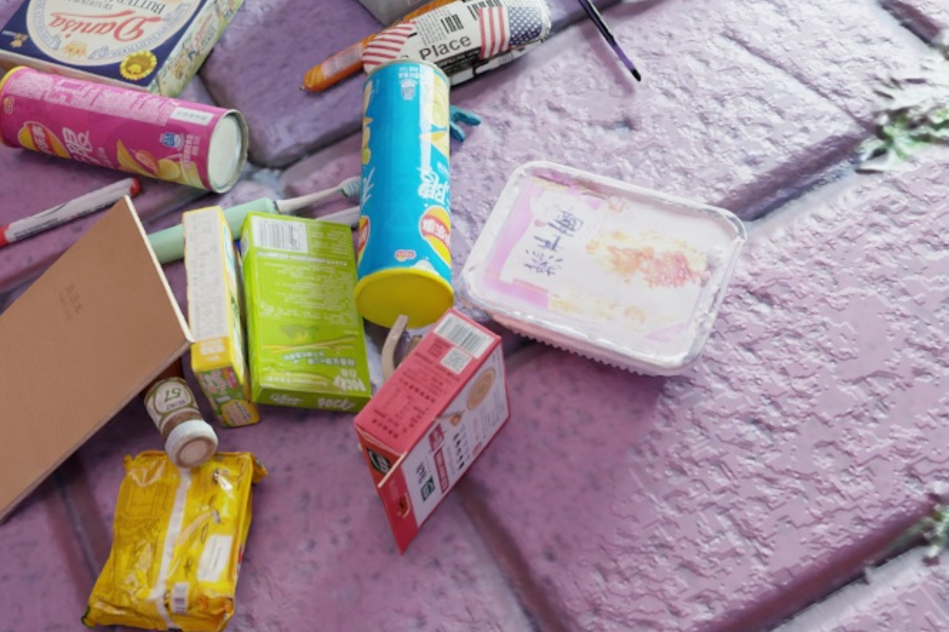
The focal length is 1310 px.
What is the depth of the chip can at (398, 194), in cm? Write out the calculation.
Edge pixels: (412, 61), (410, 326)
Real size across the line of sight ~ 19.9 cm
Apparent size = sqrt((412 - 410)**2 + (326 - 61)**2) = 265 px
Depth = focal length * real size / apparent size = 1310 * 19.9 / 265 = 98.4 cm
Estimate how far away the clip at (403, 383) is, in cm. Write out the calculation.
Edge pixels: (441, 312), (380, 467)
Real size across the line of sight ~ 11.8 cm
Apparent size = sqrt((441 - 380)**2 + (467 - 312)**2) = 167 px
Depth = focal length * real size / apparent size = 1310 * 11.8 / 167 = 92.6 cm
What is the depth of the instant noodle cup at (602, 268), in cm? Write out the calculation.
Edge pixels: (483, 226), (720, 305)
Real size across the line of sight ~ 17.7 cm
Apparent size = sqrt((720 - 483)**2 + (305 - 226)**2) = 250 px
Depth = focal length * real size / apparent size = 1310 * 17.7 / 250 = 92.7 cm
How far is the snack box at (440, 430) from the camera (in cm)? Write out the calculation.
Edge pixels: (500, 337), (377, 492)
Real size across the line of sight ~ 12.9 cm
Apparent size = sqrt((500 - 377)**2 + (492 - 337)**2) = 198 px
Depth = focal length * real size / apparent size = 1310 * 12.9 / 198 = 85.3 cm
